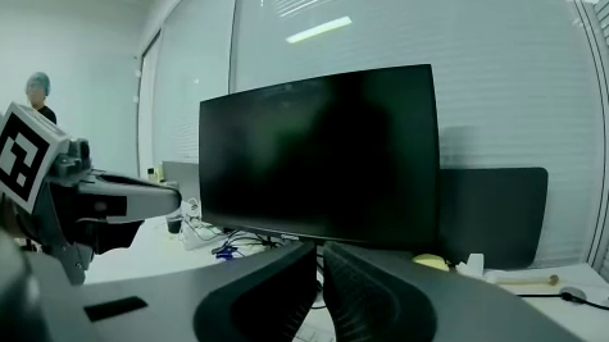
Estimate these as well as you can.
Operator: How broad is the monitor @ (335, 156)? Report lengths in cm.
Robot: approx. 33.1 centimeters
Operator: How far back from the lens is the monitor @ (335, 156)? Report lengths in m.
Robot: approx. 0.363 meters
